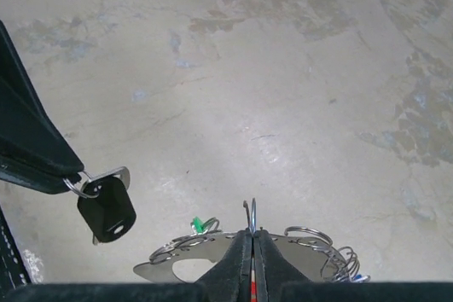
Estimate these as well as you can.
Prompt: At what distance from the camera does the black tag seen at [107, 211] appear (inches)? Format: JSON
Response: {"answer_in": 6.3}

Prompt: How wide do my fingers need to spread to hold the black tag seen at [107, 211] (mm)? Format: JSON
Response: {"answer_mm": 20}

